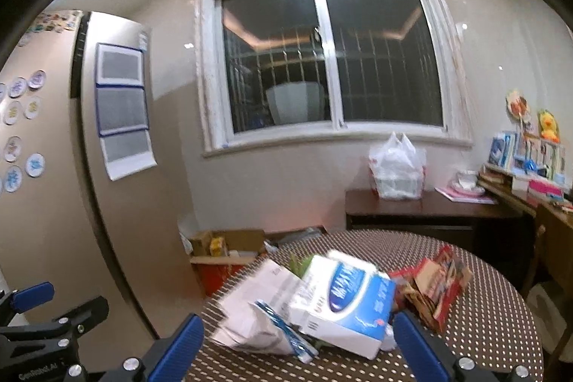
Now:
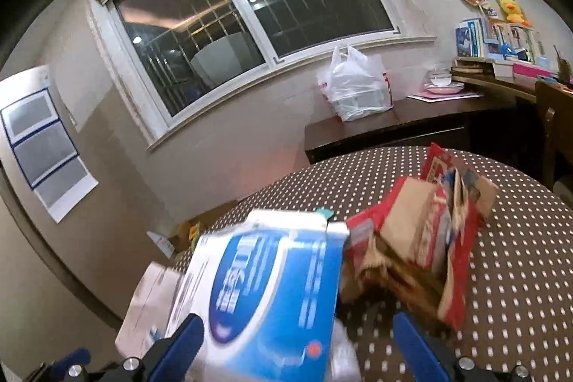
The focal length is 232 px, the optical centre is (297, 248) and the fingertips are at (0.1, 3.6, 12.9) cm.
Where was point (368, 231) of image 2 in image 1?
[401, 281]
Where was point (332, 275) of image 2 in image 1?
[390, 293]
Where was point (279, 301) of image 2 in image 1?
[366, 298]
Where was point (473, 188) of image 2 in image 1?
[460, 272]
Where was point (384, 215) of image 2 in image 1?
[416, 273]
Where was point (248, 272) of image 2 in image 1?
[350, 281]
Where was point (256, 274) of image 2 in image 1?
[355, 284]
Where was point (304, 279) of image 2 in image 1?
[378, 291]
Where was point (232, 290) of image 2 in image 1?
[342, 288]
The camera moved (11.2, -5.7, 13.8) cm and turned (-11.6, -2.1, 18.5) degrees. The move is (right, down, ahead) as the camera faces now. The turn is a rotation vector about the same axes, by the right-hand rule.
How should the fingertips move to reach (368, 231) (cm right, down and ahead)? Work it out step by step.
Same point in image 1: (401, 281)
Lens distortion: too large to triangulate
Depth ≈ 18.4 cm
Right of the camera ≈ 5.8 cm
Down from the camera ≈ -1.4 cm
From the fingertips = (right, down, depth) − fingertips = (5.8, -1.4, 18.4) − (0.1, 3.6, 12.9) = (5.7, -5.0, 5.5) cm
Between the fingers? no
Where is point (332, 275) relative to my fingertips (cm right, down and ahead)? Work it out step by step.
Same point in image 1: (390, 293)
Lens distortion: too large to triangulate
Depth ≈ 13.9 cm
Right of the camera = (x − centre x) × depth ÷ focal length = (332 − 297) × 13.9 ÷ 232 = 2.1 cm
Down from the camera = (y − centre y) × depth ÷ focal length = (275 − 248) × 13.9 ÷ 232 = 1.6 cm
From the fingertips = (right, down, depth) − fingertips = (2.1, 1.6, 13.9) − (0.1, 3.6, 12.9) = (2.0, -2.0, 1.0) cm
Between the fingers? maybe
